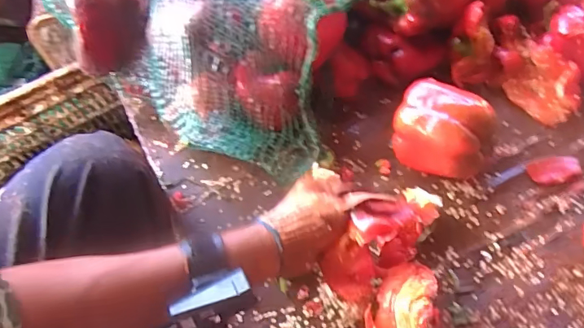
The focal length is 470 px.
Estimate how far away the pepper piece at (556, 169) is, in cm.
57.9
